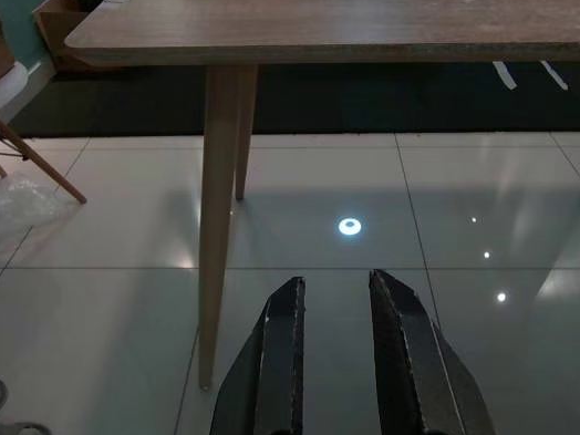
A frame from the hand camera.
[request] Farther one, the spot at pixel x=442, y=369 or the spot at pixel x=518, y=24? Reply in plain English.
[reply] Comparing the spot at pixel x=518, y=24 and the spot at pixel x=442, y=369, the more distant object is the spot at pixel x=518, y=24.
[request] Is the spot at pixel x=504, y=280 further away from the camera than the spot at pixel x=482, y=43?
[reply] yes
[request] Estimate depth: the spot at pixel x=547, y=278. Report lengths in inches. Reply in plain English.
[reply] The range from the camera to the spot at pixel x=547, y=278 is 43.2 inches.
